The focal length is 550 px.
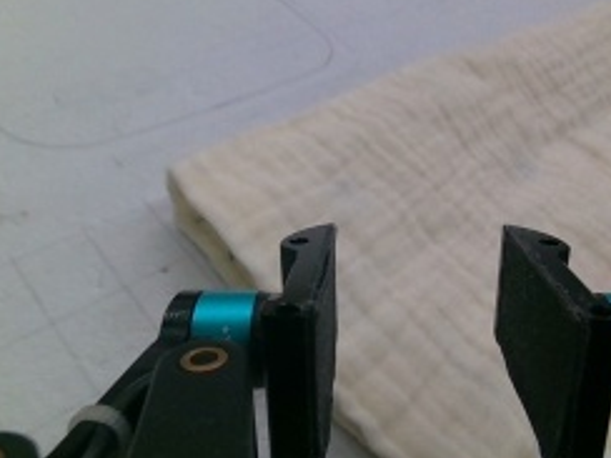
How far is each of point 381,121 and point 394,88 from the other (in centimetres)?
2.1

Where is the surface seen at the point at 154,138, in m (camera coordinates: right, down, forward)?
(-0.052, -0.031, 0.199)

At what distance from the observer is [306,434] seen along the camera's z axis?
0.251ft

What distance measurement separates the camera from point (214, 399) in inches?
2.48

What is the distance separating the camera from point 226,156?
0.587ft

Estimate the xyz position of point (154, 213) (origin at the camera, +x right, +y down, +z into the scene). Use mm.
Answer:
(-46, -4, 176)

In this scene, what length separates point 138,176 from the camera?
18.6 centimetres

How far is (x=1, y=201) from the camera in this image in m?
0.172

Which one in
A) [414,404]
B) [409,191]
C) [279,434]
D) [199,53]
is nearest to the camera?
[279,434]

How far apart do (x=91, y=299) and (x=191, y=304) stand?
0.262 feet

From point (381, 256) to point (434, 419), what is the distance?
0.181 feet

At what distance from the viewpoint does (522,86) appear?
0.240 metres

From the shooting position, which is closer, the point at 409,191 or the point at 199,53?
the point at 409,191

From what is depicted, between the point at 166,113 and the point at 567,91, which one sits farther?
the point at 567,91

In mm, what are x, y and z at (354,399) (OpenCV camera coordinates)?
(13, 45, 142)

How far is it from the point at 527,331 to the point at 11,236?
0.469 ft

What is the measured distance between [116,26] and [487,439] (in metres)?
0.217

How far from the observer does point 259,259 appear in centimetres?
15.4

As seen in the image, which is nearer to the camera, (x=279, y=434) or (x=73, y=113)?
(x=279, y=434)

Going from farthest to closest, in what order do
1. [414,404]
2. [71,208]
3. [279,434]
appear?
[71,208]
[414,404]
[279,434]

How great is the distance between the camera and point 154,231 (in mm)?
171

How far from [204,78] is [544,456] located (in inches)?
7.57

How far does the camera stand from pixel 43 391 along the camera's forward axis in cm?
13.5
